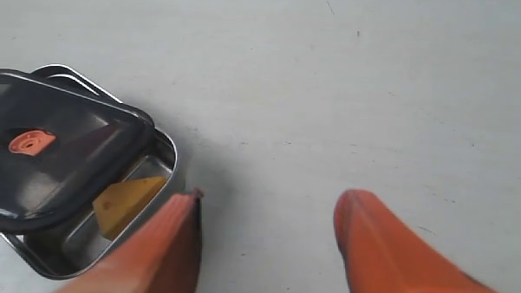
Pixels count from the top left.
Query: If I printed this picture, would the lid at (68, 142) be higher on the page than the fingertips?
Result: yes
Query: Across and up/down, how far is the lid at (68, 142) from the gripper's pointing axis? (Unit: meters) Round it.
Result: left: 0.18, then down: 0.09
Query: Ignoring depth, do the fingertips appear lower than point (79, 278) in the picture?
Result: no
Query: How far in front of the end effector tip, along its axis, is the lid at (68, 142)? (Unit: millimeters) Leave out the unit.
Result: 245
